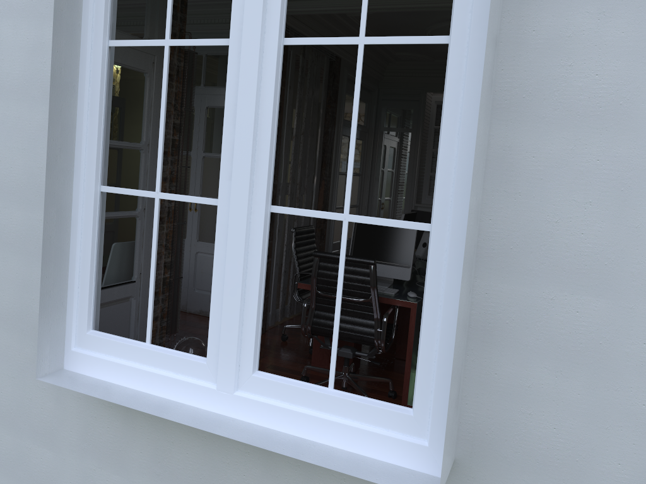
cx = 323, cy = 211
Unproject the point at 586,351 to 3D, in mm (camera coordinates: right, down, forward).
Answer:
(749, 402, 1589)

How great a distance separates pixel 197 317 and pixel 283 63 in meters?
2.58

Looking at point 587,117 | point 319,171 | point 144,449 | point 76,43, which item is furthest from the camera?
point 319,171

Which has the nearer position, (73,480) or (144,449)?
(144,449)

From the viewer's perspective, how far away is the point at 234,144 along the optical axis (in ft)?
6.09

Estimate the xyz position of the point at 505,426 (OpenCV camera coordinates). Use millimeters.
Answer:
(550, 651, 1681)

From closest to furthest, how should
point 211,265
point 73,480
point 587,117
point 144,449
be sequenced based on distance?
1. point 587,117
2. point 144,449
3. point 73,480
4. point 211,265

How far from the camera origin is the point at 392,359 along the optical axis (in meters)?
4.73

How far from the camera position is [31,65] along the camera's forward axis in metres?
2.39

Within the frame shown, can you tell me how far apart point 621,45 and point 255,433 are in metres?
1.59

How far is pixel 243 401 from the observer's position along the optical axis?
1.88 m

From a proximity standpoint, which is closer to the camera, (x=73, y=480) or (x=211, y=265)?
(x=73, y=480)

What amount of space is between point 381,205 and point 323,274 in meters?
4.81

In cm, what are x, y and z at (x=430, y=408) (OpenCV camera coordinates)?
(32, 58, 164)

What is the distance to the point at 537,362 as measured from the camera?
1.64 metres

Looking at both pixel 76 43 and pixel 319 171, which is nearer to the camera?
pixel 76 43

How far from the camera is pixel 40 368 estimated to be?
82.3 inches

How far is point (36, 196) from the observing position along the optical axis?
2.40 m

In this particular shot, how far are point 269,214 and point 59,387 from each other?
132cm

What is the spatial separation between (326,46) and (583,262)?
14.8 feet

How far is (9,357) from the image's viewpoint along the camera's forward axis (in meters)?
2.50

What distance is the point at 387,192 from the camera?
28.2 ft

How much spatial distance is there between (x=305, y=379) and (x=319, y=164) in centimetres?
264
